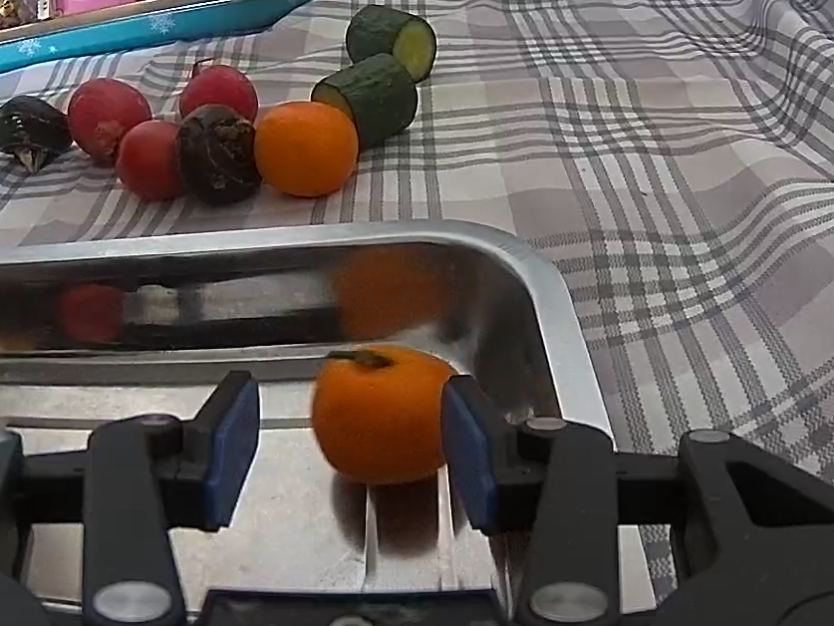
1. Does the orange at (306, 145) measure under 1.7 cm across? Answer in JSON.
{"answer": false}
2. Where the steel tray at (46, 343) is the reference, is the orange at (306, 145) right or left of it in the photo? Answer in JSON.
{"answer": "right"}
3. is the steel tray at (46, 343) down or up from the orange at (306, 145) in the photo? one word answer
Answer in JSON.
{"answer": "down"}
